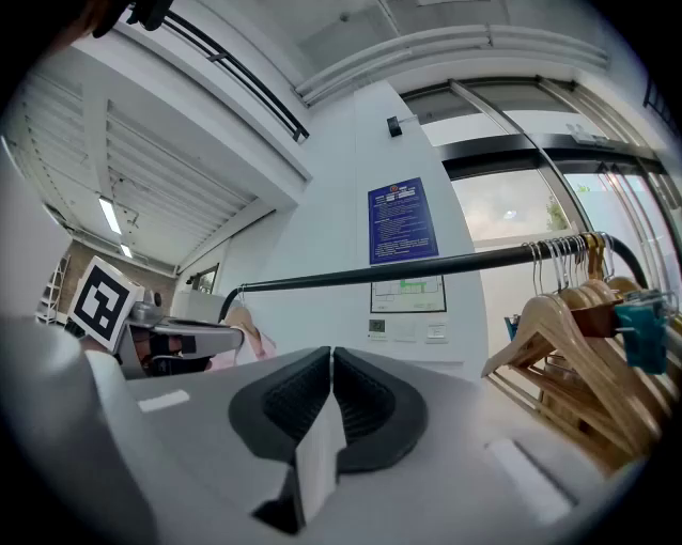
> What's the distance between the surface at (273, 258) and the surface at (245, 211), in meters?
0.899 m.
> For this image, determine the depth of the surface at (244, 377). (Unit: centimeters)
6.1 cm.
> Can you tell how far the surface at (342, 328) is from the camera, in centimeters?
70.2 cm.
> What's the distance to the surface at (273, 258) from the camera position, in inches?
46.3 in.
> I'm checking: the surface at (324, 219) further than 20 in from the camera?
Yes.
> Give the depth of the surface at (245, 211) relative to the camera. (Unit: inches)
62.4 in.
